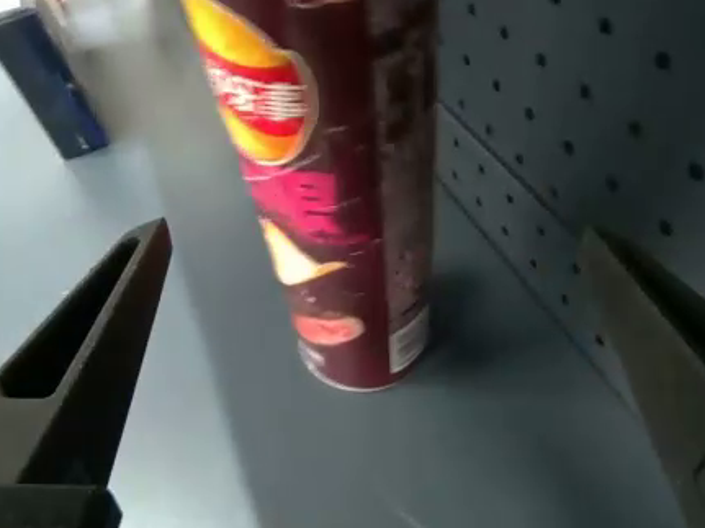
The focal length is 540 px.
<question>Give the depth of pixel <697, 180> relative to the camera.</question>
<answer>around 0.16m</answer>
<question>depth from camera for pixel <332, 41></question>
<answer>around 0.12m</answer>
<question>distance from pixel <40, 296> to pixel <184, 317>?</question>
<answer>around 0.09m</answer>
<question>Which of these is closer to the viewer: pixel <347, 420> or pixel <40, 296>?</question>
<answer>pixel <347, 420></answer>
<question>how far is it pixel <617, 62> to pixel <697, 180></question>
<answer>around 0.05m</answer>
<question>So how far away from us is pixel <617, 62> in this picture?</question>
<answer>around 0.17m</answer>
